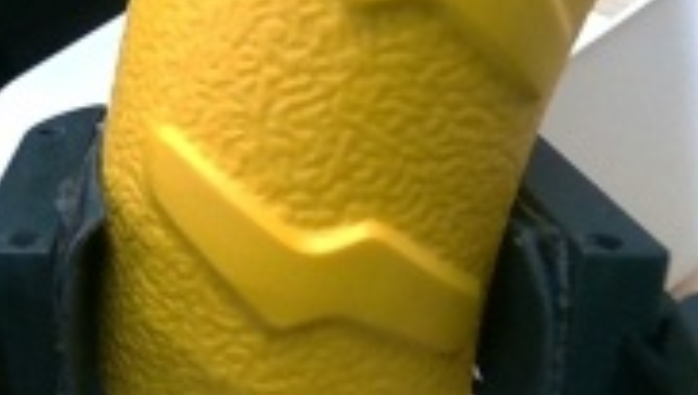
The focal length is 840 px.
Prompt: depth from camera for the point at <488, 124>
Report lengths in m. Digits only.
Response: 0.071

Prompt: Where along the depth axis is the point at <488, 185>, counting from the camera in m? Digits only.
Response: 0.074

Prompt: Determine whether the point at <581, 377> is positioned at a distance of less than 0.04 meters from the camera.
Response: Nope.

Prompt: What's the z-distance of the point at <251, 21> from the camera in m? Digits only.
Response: 0.065

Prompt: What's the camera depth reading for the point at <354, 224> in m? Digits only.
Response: 0.070

